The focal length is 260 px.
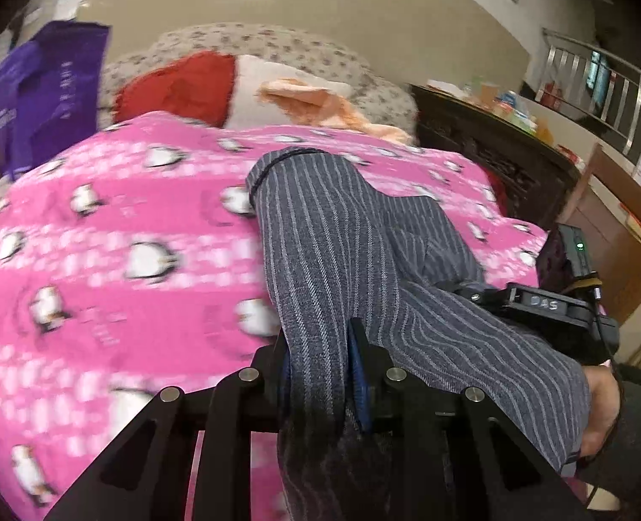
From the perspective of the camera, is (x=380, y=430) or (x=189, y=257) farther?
(x=189, y=257)

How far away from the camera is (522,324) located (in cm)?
13.7

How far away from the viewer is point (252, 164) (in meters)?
0.291

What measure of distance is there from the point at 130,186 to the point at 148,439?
269mm

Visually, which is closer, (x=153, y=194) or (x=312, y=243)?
(x=312, y=243)

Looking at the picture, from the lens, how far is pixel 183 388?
13.0cm

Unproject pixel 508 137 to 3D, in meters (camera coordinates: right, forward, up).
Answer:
(0.700, 0.708, 0.463)

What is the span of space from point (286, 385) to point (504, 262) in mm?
423

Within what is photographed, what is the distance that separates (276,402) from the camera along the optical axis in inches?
2.80

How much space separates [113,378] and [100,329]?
41mm

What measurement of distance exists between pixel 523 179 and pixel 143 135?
3.462 ft

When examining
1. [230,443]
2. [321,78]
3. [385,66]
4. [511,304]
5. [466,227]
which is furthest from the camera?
[385,66]

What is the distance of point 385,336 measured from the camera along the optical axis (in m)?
0.120

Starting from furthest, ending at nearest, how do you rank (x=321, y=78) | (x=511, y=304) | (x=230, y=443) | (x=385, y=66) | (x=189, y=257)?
(x=385, y=66) > (x=321, y=78) > (x=189, y=257) > (x=511, y=304) > (x=230, y=443)

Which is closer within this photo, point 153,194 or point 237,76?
point 153,194

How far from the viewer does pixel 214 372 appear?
0.145 metres

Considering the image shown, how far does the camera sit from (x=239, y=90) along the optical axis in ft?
2.126

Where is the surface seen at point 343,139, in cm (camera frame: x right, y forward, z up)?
(4.4, 46.8, 23.4)

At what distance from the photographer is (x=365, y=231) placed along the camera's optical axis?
14.9 cm

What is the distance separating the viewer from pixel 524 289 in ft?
0.433

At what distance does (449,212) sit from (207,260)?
1.171ft

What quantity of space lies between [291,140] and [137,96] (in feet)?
1.925

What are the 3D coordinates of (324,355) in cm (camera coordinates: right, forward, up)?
(0.2, 10.0, -3.8)
